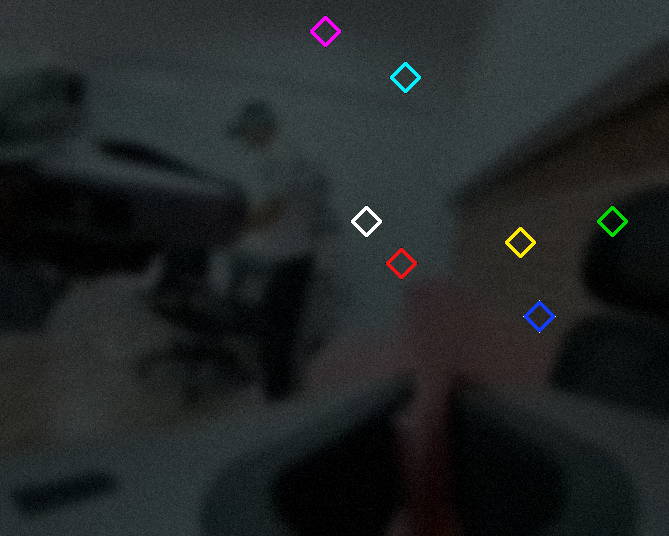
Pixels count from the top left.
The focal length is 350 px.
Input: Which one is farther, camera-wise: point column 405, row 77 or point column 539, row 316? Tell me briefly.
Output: point column 405, row 77
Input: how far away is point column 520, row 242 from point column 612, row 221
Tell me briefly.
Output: roughly 86 centimeters
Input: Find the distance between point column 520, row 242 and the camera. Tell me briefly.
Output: Maybe 114 centimeters.
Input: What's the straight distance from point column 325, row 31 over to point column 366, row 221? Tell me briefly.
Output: It comes to 174 centimeters.
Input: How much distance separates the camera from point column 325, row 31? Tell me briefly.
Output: Approximately 264 centimeters.
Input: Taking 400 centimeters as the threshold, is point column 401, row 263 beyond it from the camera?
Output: nope
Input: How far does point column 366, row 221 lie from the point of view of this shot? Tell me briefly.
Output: I'd say 275 centimeters.
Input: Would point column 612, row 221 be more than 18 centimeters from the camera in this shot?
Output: yep
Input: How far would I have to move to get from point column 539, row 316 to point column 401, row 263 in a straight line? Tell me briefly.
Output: Roughly 183 centimeters.
